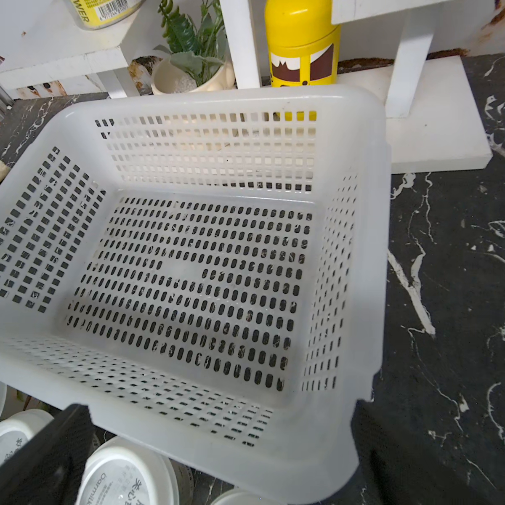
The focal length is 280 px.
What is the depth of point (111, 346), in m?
0.29
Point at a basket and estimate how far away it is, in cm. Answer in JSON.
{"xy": [372, 262], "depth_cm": 16.1}
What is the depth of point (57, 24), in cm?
30.0
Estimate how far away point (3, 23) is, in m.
0.51
